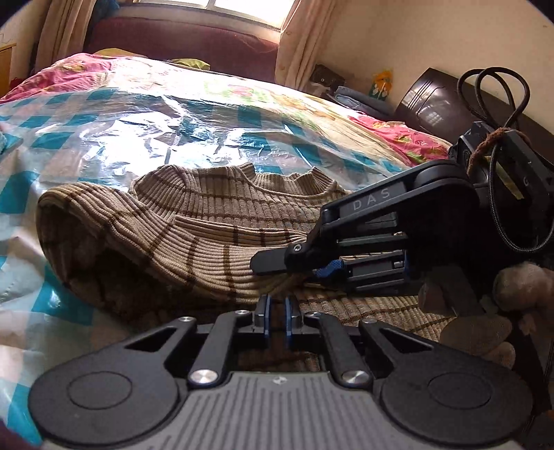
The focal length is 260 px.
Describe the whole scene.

A black robotic gripper reaches over a bed where a brown and black striped garment is laid out, partly folded. The bedding has blue, white and pink areas. Behind the bed there are a window and light curtains.

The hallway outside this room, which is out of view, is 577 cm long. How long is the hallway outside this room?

The hallway is 577 cm long.

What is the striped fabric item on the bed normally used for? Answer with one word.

Wearing

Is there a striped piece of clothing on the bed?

Yes, there is.

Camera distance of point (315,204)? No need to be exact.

348 mm

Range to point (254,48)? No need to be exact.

1651 mm

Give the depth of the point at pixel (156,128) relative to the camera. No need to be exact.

355 mm

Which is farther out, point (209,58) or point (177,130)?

point (209,58)

